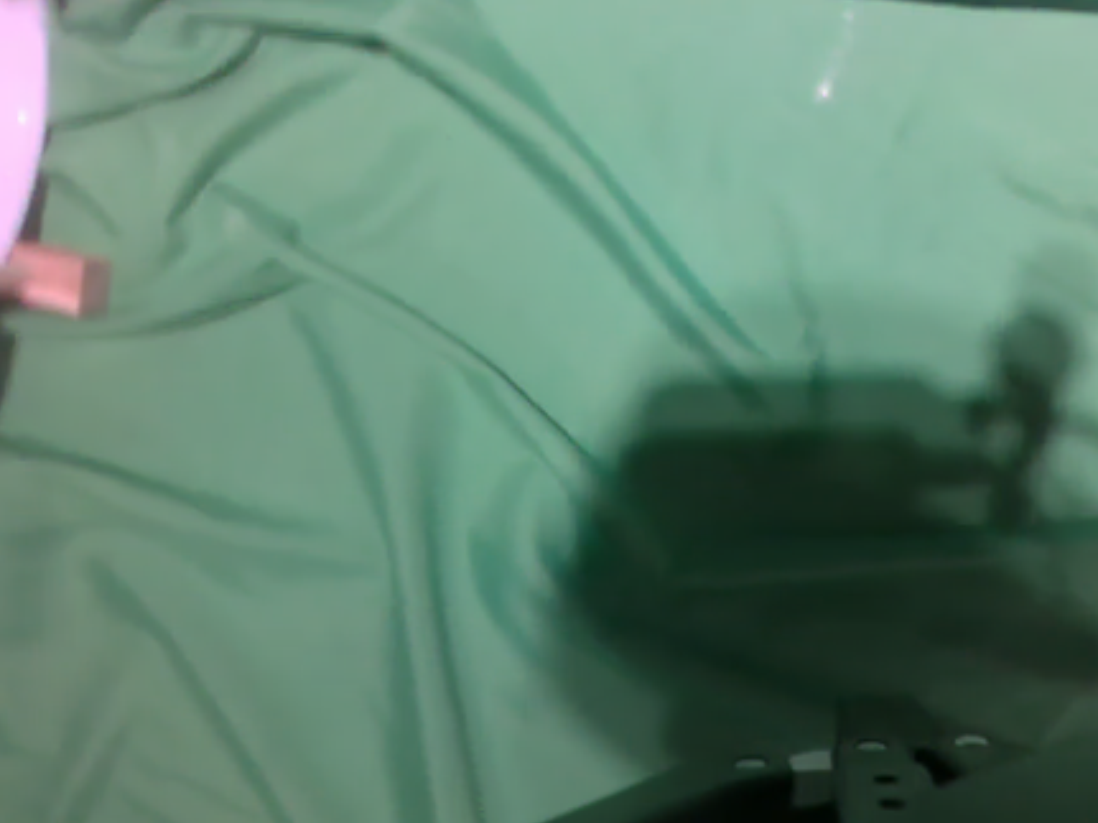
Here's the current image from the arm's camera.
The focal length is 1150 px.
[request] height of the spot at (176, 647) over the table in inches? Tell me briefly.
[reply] Its height is 0 inches.
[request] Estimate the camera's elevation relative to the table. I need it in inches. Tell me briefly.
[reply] The camera is at 16 inches.
